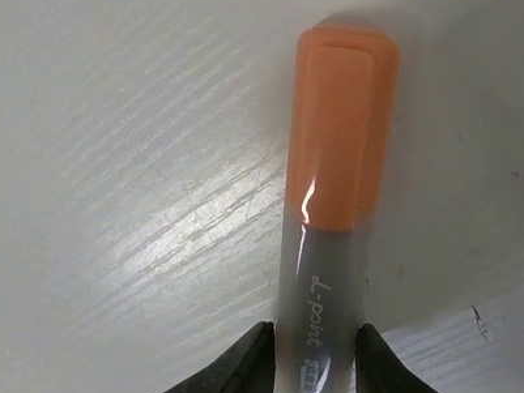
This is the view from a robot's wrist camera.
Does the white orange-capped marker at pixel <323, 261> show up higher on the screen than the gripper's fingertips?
Yes.
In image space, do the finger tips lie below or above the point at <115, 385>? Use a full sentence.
The finger tips appear above the point at <115, 385> in the photo.
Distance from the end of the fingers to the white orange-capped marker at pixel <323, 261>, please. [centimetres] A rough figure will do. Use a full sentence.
The gap between the jaw tips and the white orange-capped marker at pixel <323, 261> is about 3 cm.
